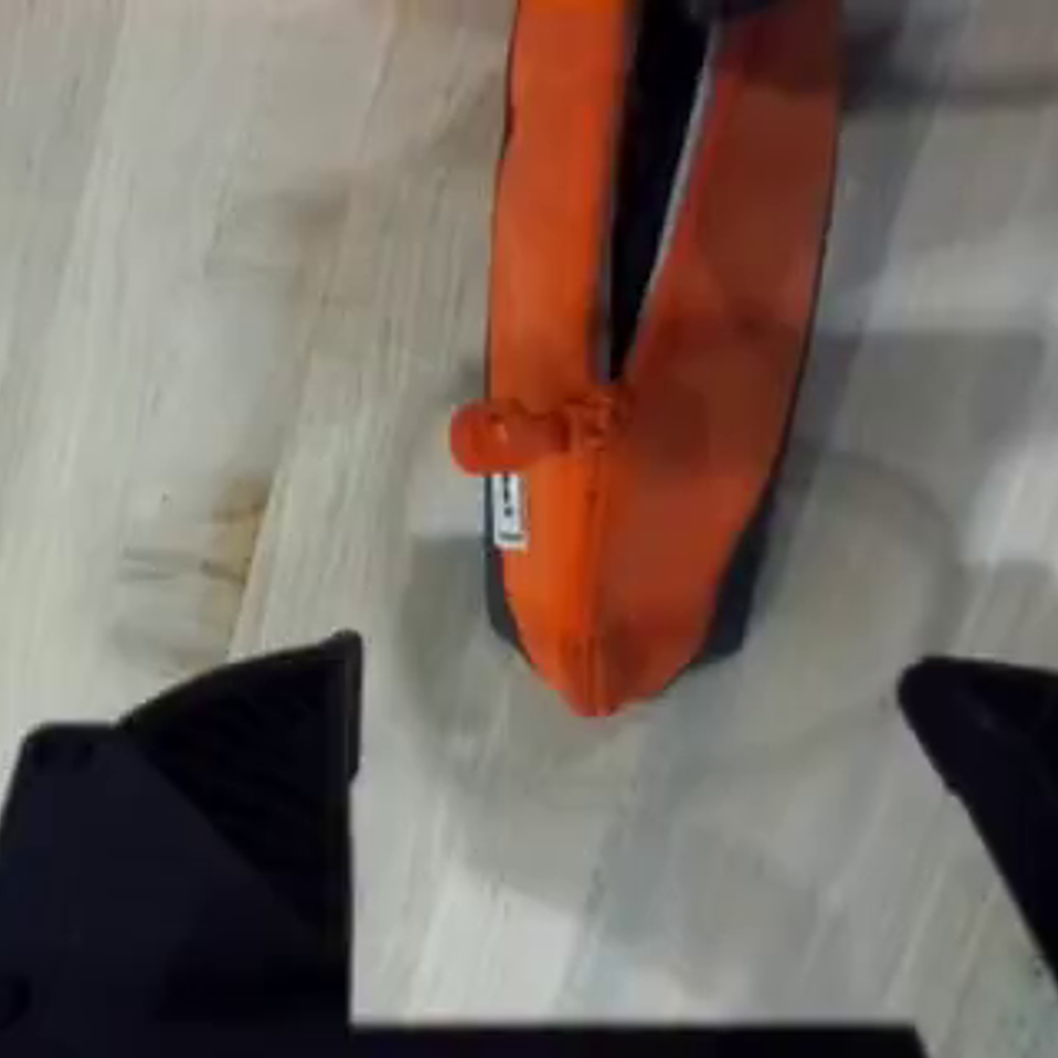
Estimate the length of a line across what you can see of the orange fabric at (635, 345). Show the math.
Physical size ≈ 8.0 cm
Edges: (492, 323), (797, 371)
Size in pixels = √((797 - 492)² + (371 - 323)²) = 309 px
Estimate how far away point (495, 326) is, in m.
0.316
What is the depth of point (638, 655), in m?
0.316
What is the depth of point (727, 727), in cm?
36.9
